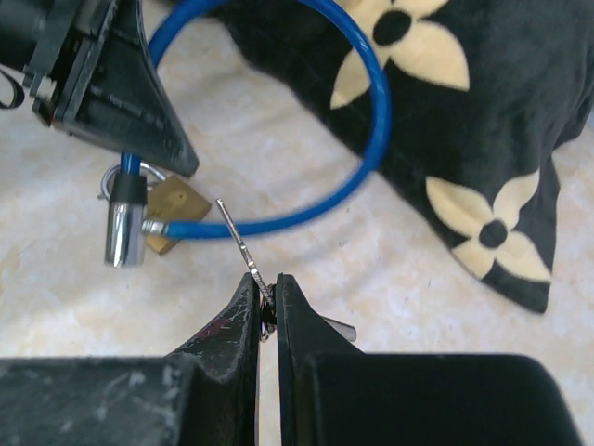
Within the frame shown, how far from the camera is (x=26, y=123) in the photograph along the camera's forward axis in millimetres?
398

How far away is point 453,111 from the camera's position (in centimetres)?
36.2

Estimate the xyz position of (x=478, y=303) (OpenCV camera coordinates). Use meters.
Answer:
(0.174, 0.077, 0.389)

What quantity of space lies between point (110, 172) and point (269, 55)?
21.6cm

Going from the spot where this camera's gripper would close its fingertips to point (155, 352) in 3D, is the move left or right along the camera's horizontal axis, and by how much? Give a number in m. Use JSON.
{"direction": "left", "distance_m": 0.107}

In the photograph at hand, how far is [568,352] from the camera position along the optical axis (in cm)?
38.0

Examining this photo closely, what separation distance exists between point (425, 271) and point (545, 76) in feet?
0.661

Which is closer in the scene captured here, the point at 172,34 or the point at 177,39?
the point at 172,34

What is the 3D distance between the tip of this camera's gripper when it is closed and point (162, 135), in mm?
147

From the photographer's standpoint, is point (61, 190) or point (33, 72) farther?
point (61, 190)

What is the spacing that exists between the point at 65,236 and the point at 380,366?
0.384 metres

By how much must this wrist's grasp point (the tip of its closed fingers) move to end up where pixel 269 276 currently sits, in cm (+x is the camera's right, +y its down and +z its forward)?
(-1.7, 2.7, 21.8)

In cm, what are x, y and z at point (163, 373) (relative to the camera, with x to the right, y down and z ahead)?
(-1.1, 1.2, 3.3)

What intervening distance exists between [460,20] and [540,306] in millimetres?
270

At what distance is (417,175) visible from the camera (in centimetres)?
40.1

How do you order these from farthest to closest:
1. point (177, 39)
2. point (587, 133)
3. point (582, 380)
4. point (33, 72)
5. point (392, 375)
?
point (587, 133) → point (177, 39) → point (582, 380) → point (33, 72) → point (392, 375)

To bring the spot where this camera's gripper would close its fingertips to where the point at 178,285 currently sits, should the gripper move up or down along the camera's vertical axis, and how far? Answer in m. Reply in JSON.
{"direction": "down", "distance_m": 0.033}

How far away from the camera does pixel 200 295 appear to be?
13.71 inches

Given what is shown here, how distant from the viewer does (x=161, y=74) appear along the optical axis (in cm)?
45.5

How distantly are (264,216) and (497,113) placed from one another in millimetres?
229

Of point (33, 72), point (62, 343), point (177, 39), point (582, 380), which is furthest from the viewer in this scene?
point (177, 39)

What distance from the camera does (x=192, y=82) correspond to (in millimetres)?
458

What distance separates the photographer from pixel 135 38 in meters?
0.230

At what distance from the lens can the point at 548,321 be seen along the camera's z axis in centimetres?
39.2

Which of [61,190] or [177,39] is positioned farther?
[177,39]

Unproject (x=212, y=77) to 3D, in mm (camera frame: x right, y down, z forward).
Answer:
(-99, -169, 466)

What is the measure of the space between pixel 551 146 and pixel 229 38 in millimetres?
385
